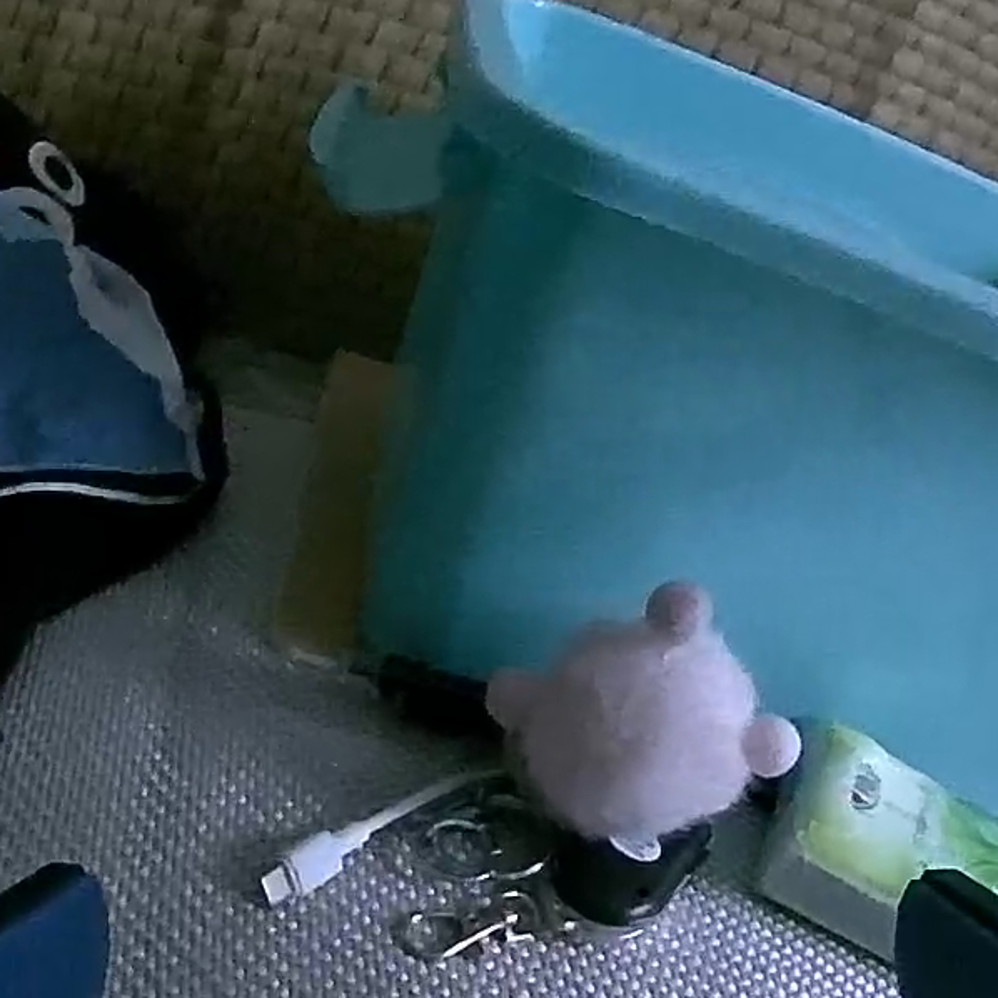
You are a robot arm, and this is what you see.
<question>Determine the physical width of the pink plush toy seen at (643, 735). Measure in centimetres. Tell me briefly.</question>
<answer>Looks like 5.1 cm.</answer>
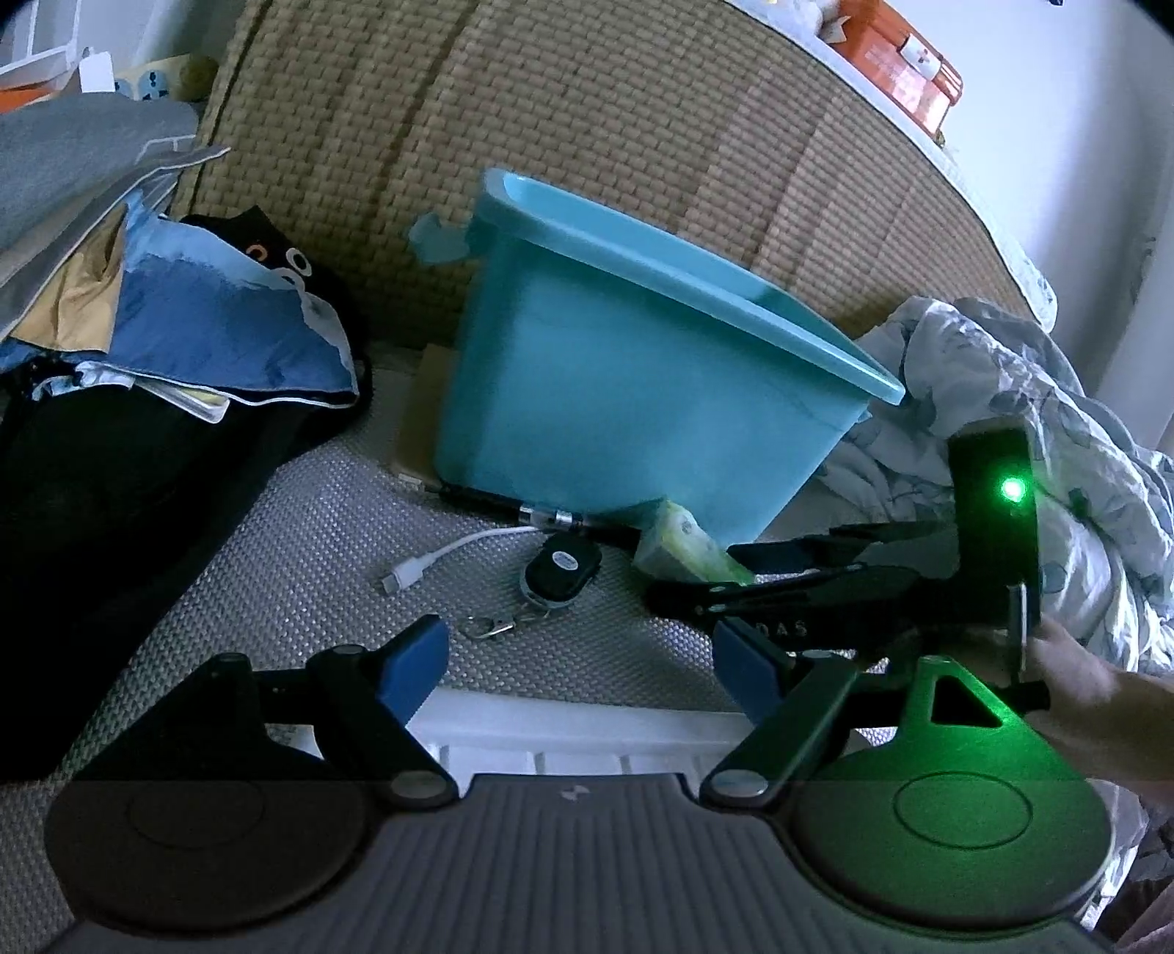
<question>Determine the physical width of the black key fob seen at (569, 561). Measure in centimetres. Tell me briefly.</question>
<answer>Looks like 2.7 cm.</answer>
